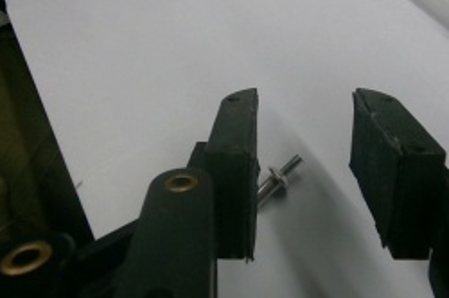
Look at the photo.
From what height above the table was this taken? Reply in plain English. The lens's height over the table is 11.9 cm.
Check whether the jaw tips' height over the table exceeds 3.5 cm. No
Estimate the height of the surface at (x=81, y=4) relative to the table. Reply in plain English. Measured up from the table, the surface at (x=81, y=4) is at 0.0 cm.
